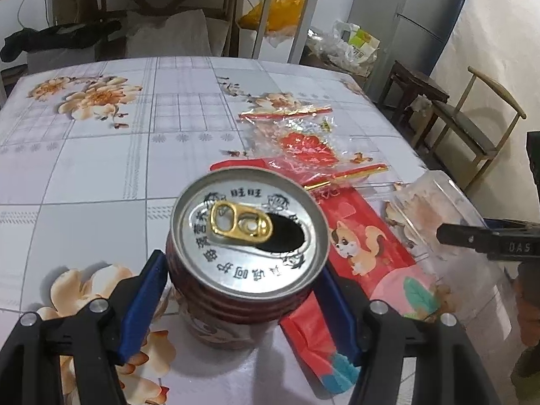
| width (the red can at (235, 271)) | 6.0 cm |
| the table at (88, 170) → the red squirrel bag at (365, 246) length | 26.1 cm |
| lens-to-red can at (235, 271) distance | 8.5 cm |
